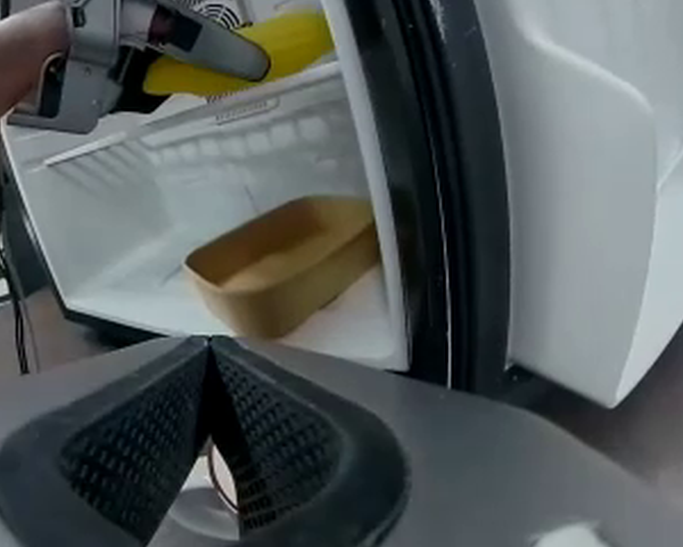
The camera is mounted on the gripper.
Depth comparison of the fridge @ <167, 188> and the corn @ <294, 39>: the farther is the fridge.
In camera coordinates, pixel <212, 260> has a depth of 30.8 cm.
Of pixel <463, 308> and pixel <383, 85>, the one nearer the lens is pixel <383, 85>.
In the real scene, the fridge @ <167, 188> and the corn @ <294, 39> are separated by 35.3 cm, point to point.
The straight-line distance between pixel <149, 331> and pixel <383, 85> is 30.2 cm.
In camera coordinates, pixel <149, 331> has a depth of 30.5 cm.
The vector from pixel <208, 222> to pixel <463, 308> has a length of 41.2 cm.
